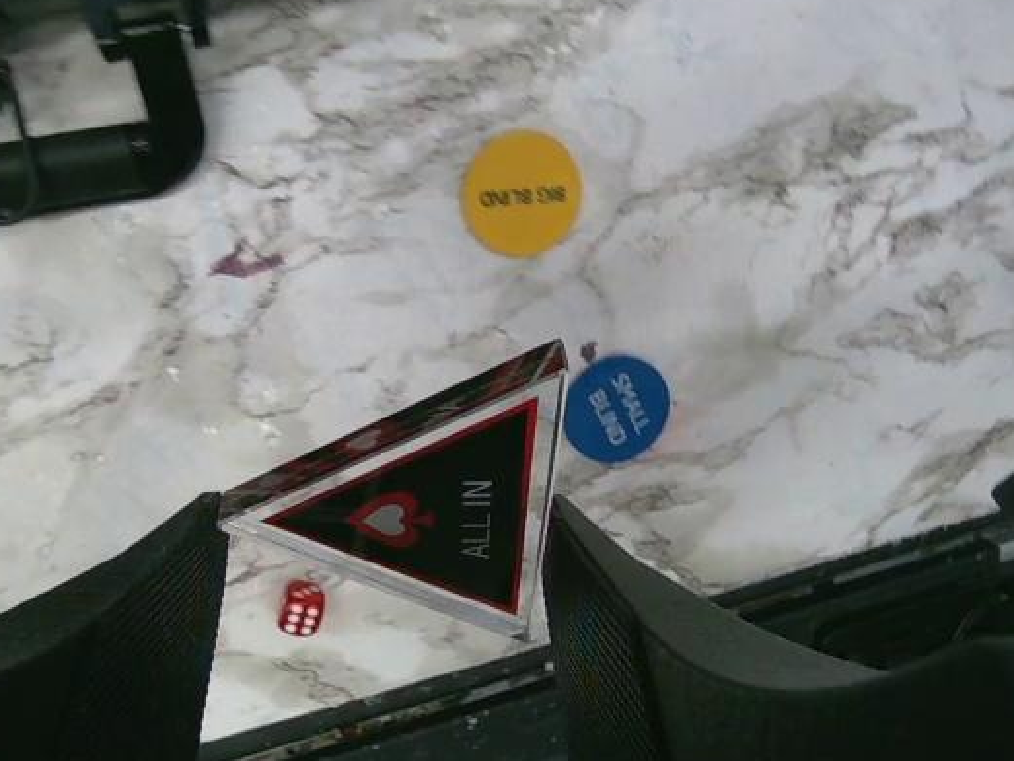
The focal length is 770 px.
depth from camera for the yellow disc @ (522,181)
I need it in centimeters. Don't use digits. thirty centimetres
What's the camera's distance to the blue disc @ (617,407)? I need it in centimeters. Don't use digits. thirty-four centimetres
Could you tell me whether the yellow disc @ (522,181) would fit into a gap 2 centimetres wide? no
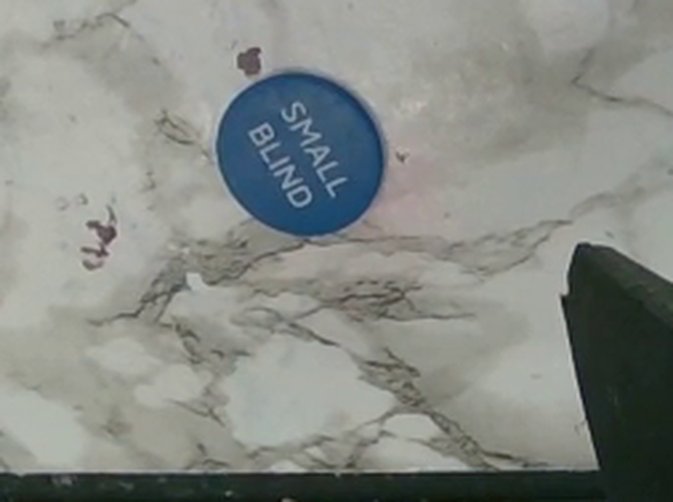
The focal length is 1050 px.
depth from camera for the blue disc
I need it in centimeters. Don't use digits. thirty centimetres
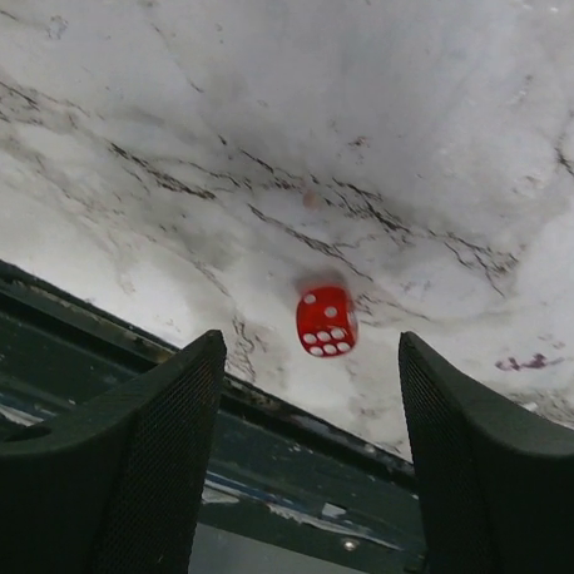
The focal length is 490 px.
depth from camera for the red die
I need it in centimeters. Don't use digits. sixteen centimetres
